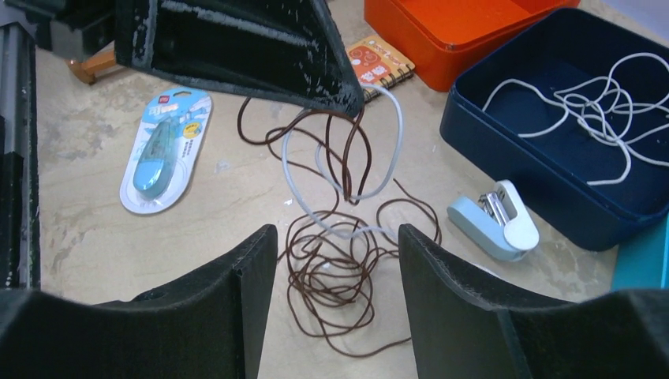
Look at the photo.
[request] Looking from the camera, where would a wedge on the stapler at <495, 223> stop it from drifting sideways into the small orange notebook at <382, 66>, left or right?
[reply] Left.
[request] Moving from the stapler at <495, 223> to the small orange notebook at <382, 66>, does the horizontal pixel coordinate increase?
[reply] No.
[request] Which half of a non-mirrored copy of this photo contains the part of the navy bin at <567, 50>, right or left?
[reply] Right.
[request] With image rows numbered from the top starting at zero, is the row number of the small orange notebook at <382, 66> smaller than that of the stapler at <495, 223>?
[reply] Yes.
